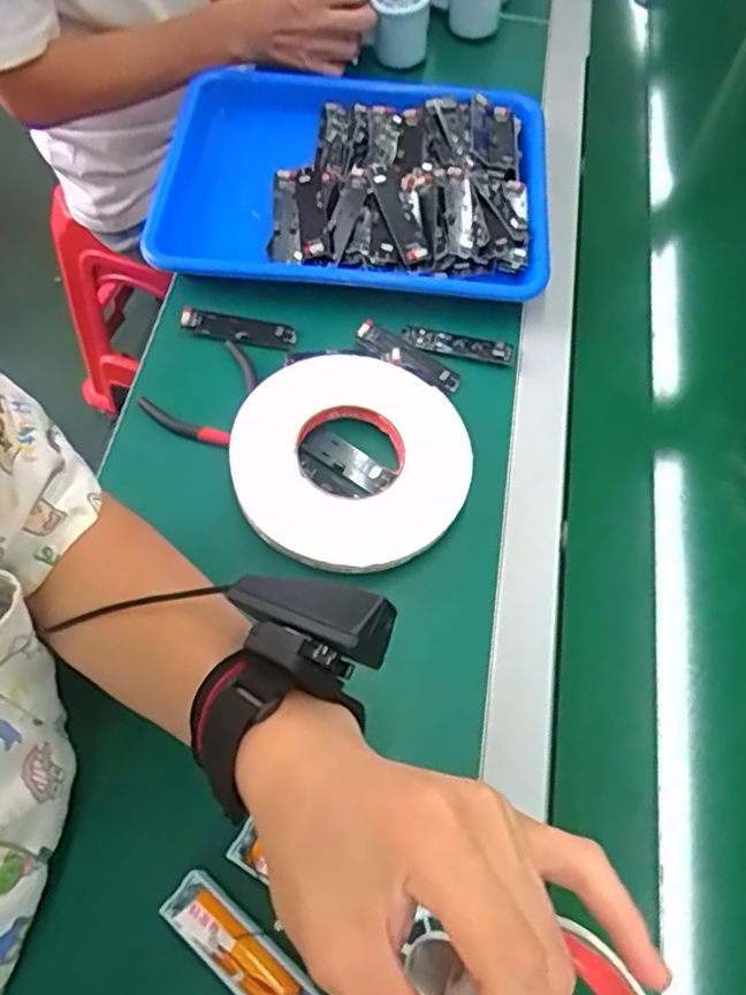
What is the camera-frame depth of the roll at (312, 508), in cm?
52.3
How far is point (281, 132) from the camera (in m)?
0.626
